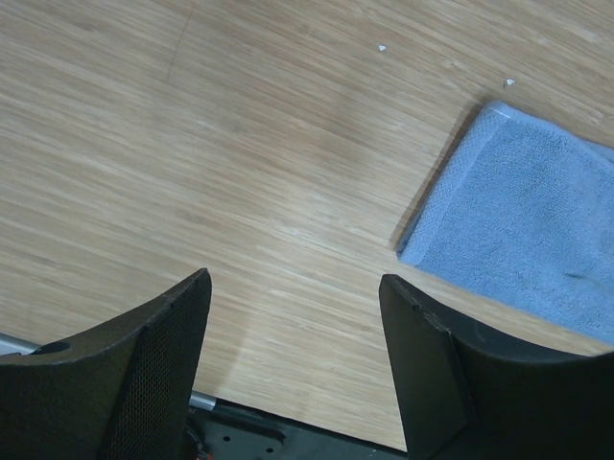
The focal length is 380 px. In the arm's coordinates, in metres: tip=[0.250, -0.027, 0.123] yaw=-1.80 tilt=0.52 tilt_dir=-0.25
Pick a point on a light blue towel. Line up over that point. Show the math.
Light blue towel: pixel (514, 222)
Going straight down, the gripper lands at: (298, 200)
Gap right in the picture ≈ 0.152 m
Gap up in the picture ≈ -0.016 m
Picture right, in the arm's axes = (cos(yaw), sin(yaw)) = (cos(-1.80), sin(-1.80)) = (-0.227, -0.974)
Picture up, in the arm's axes = (-sin(yaw), cos(yaw)) = (0.974, -0.227)
Move = gap right × picture right + gap up × picture up = 0.152 × (-0.227, -0.974) + (-0.016) × (0.974, -0.227) = (-0.050, -0.144) m
New position = tip + move = (0.250, -0.027) + (-0.050, -0.144) = (0.200, -0.171) m
Distance to move = √((-0.050)² + (-0.144)²) = 0.152 m
Already lined up (within 0.02 m)? 0.152 ≥ 0.02, so no
